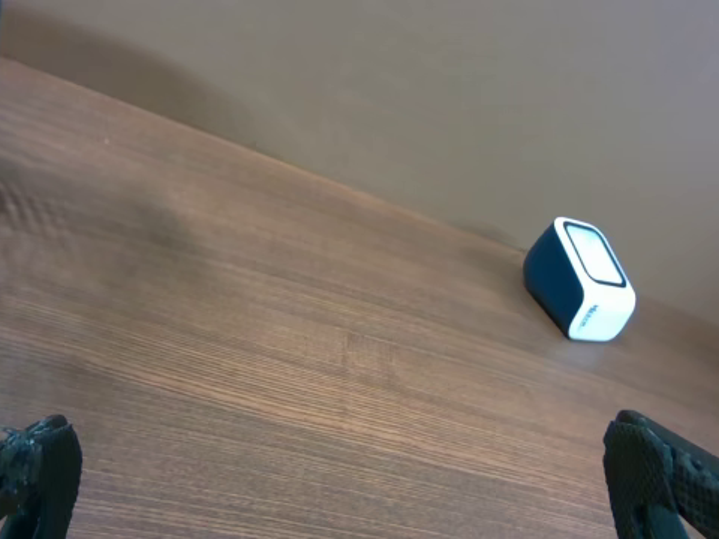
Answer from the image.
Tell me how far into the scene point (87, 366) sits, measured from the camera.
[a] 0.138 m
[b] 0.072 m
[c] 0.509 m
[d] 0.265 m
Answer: d
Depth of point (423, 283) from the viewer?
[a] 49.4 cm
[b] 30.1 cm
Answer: a
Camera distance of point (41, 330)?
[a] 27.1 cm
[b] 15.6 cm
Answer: a
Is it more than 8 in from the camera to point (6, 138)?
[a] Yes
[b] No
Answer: a
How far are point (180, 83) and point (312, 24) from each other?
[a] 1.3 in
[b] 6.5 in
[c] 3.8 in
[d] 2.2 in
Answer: b
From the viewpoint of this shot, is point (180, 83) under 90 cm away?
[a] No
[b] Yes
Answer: b
